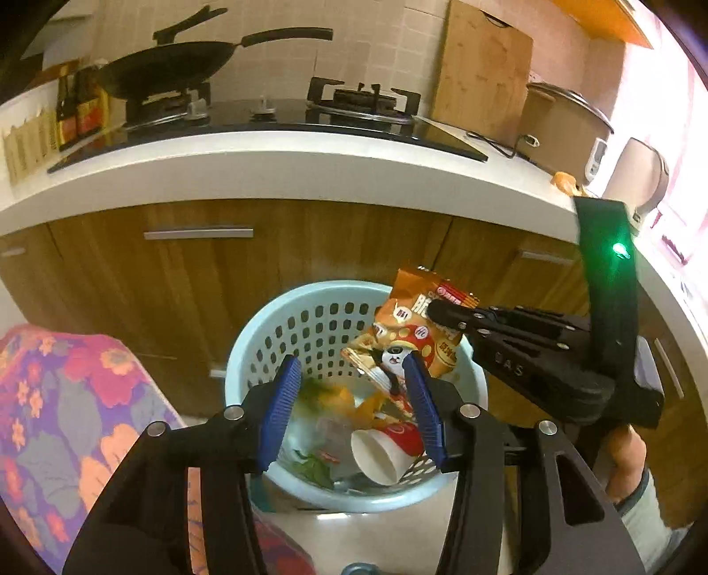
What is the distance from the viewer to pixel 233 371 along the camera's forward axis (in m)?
0.24

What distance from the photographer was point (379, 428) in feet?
0.97

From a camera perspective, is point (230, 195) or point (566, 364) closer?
point (566, 364)

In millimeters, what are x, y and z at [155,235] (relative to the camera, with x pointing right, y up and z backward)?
(-234, 67, -254)

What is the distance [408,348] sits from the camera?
21.4cm

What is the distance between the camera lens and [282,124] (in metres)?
0.27

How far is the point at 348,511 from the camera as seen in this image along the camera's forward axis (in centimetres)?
16.1

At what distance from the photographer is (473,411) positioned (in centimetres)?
7.4

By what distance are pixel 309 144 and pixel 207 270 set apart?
20.4cm

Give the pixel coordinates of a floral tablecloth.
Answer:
(67, 398)

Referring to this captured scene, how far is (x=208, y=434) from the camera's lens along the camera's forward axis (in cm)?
6.6

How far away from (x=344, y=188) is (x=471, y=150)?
0.700 feet

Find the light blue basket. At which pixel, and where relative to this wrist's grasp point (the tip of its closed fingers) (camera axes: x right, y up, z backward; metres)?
(248, 354), offset (-0.110, -0.029, -0.134)

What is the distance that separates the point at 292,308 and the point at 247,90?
683mm

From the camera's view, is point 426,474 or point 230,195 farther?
point 230,195

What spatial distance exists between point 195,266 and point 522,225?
42.3 centimetres

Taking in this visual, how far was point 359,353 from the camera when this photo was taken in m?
0.23

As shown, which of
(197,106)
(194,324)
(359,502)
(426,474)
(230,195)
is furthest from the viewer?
(194,324)

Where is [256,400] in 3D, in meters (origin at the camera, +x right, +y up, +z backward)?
(-0.033, -0.037, -0.084)
